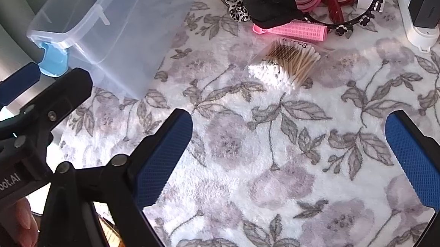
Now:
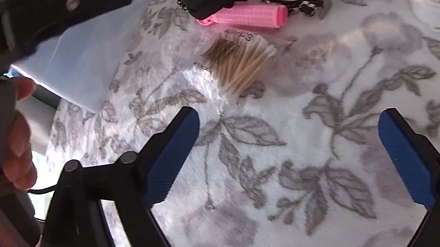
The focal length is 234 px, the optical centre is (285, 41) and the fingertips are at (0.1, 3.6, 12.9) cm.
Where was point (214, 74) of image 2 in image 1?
[283, 69]
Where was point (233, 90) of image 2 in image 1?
[296, 81]
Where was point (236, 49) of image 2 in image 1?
[296, 53]
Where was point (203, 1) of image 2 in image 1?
[271, 16]
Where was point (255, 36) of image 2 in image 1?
[308, 45]
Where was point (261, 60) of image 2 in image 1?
[311, 62]
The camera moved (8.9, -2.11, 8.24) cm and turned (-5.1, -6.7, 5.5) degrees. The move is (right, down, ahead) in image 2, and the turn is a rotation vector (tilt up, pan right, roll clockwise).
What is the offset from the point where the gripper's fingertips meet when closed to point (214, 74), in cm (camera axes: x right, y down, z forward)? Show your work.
Match in image 1: (283, 69)
Lens distortion: small
Without the rotation = (283, 69) rotated by (5.1, 6.7, -5.5) degrees = (312, 47)
Parallax in x = 312 - 214 = 98 px
Pixels from centre = 312 - 285 = 27 px
Depth = (focal length * move right - pixels from centre * move ahead) / parallax = (234 * 8.9 - 27 * 8.24) / 98 = (2082.6 - 222.48) / 98 = 1860.12 / 98 = 19.0 cm
Right of the camera: about -6.0 cm
Down from the camera: about 2.8 cm
Offset = (right, down, depth) - fingertips = (-6.0, 2.8, 19.0) - (0.1, 3.6, 12.9) = (-6.1, -0.8, 6.1) cm
Would closing now pinch that exact spot? no
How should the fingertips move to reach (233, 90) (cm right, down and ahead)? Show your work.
Match in image 1: (296, 81)
Lens distortion: small
Without the rotation = (296, 81) rotated by (5.1, 6.7, -5.5) degrees = (326, 58)
Parallax in x = 326 - 233 = 93 px
Pixels from centre = 326 - 285 = 41 px
Depth = (focal length * move right - pixels from centre * move ahead) / parallax = (234 * 8.9 - 41 * 8.24) / 93 = (2082.6 - 337.84) / 93 = 1744.76 / 93 = 18.8 cm
Right of the camera: about -4.3 cm
Down from the camera: about 4.1 cm
Offset = (right, down, depth) - fingertips = (-4.3, 4.1, 18.8) - (0.1, 3.6, 12.9) = (-4.4, 0.5, 5.9) cm
Would closing now pinch that exact spot? no
